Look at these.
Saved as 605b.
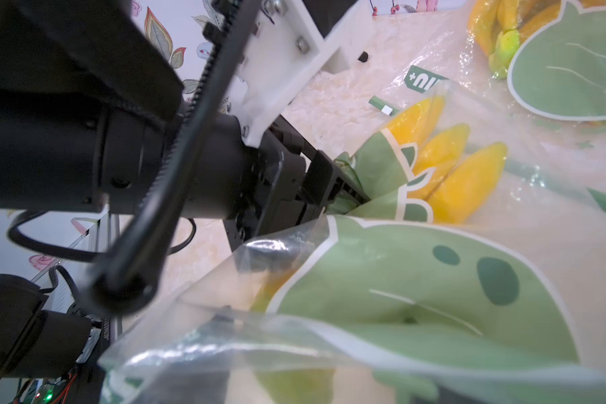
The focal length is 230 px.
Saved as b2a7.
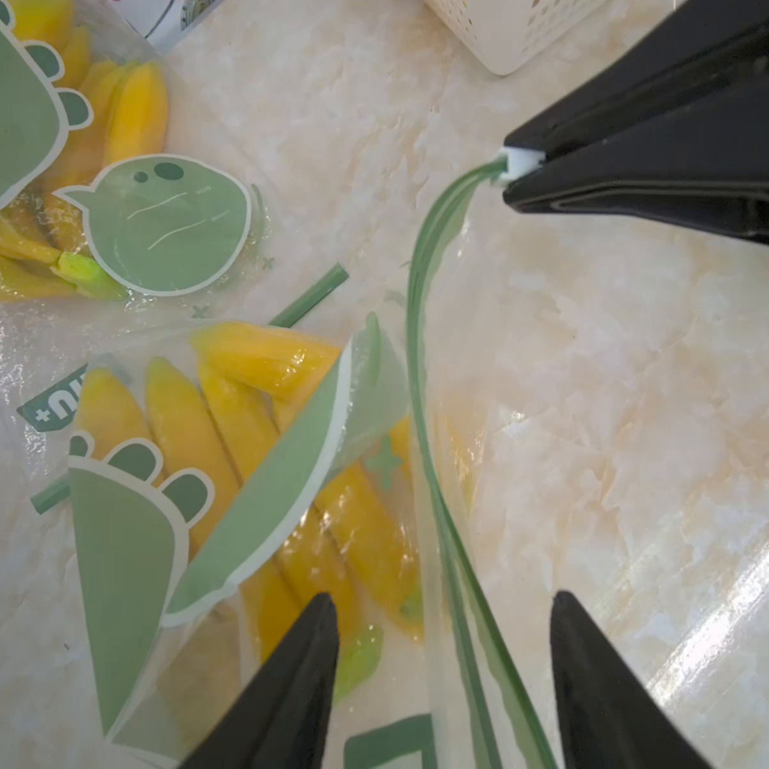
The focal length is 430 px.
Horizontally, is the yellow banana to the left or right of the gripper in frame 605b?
Right

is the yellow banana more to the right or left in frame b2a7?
Left

